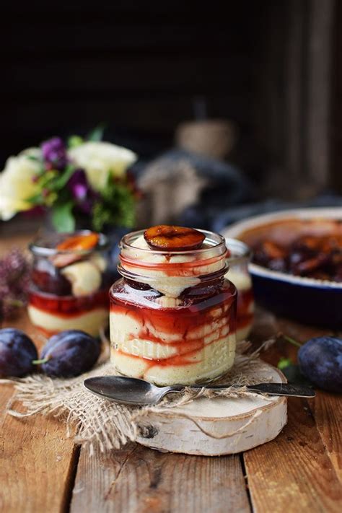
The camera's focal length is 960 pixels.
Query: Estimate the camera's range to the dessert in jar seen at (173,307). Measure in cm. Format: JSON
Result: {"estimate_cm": 58.5}
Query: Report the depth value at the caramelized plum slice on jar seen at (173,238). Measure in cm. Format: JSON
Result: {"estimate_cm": 59.0}
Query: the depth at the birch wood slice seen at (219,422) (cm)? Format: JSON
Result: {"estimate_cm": 56.6}
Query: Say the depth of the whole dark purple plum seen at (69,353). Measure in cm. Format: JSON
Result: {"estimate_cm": 64.8}
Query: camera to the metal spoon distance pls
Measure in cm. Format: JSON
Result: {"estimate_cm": 58.8}
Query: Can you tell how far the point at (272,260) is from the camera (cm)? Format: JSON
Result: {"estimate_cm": 80.4}
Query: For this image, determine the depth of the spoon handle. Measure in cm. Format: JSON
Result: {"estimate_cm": 58.8}
